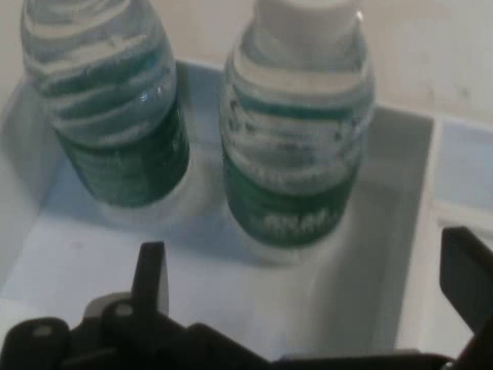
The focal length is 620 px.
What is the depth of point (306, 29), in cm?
18.7
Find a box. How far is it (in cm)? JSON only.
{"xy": [13, 213], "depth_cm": 32.5}
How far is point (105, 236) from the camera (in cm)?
34.5
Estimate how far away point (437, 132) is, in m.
0.280
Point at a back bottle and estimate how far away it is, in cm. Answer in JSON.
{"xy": [106, 100], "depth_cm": 24.4}
